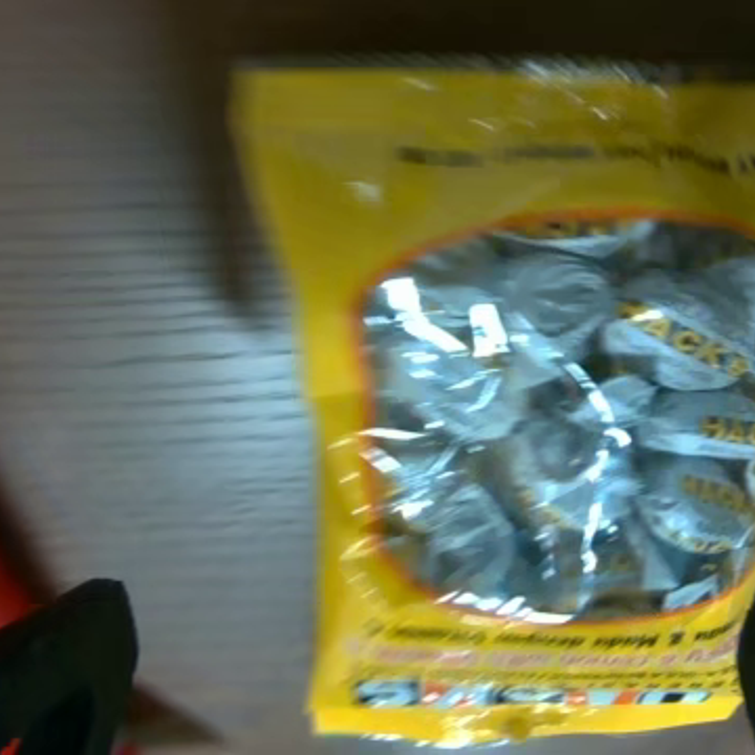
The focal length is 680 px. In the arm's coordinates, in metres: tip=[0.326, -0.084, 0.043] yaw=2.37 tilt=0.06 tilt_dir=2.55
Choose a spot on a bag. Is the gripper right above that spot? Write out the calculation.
Bag: pixel (590, 242)
Going straight down, the gripper lands at: (415, 487)
Gap right in the image ~ 0.027 m
Gap up in the image ~ 0.046 m
Image right, in the arm's axes = (cos(yaw), sin(yaw)) = (cos(2.37), sin(2.37)) = (-0.717, 0.697)
Image up, in the arm's axes = (-sin(yaw), cos(yaw)) = (-0.697, -0.717)
Move = gap right * image right + gap up * image up = 0.027 * (-0.717, 0.697) + 0.046 * (-0.697, -0.717) = (-0.051, -0.014) m
Goal = tip + move = (0.326, -0.084) + (-0.051, -0.014) = (0.275, -0.098) m
Distance to move = sqrt((-0.051)**2 + (-0.014)**2) = 0.053 m
Lined up (within 0.02 m)? 0.053 >= 0.02, so no
